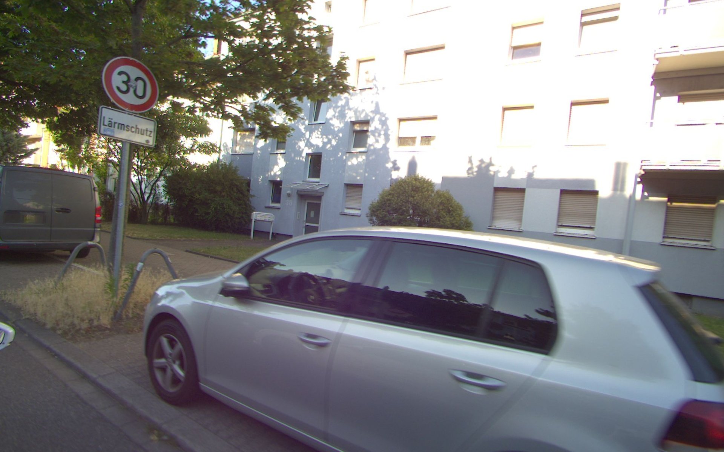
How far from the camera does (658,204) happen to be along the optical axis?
34.8 ft

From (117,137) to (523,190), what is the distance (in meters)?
11.9

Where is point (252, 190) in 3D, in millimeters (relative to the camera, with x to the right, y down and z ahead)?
(-6064, -2381, 20312)

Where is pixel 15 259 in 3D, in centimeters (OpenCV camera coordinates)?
(-725, 47, 775)

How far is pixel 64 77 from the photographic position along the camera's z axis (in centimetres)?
504

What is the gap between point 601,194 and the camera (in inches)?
446

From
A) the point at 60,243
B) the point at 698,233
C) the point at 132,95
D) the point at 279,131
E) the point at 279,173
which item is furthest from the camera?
the point at 279,173

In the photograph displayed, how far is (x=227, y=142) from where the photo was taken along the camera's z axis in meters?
21.7

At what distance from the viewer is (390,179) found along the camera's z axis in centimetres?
1584

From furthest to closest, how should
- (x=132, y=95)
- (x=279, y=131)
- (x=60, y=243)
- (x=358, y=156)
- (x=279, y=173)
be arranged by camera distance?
1. (x=279, y=173)
2. (x=358, y=156)
3. (x=60, y=243)
4. (x=279, y=131)
5. (x=132, y=95)

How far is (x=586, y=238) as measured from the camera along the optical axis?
1152 cm

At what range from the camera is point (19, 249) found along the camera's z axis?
21.6 feet

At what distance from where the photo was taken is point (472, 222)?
12.2 metres

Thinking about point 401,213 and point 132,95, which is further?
point 401,213

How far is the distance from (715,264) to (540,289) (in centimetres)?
1196

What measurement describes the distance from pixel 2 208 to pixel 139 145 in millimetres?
4490

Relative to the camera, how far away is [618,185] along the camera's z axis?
1110 centimetres

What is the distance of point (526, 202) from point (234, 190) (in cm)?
1346

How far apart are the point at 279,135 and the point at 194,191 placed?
13606 millimetres

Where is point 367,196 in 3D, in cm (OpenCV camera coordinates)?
(18, -167, 1645)

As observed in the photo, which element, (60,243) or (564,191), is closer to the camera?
(60,243)

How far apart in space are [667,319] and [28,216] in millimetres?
8949

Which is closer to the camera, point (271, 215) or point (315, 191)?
point (315, 191)
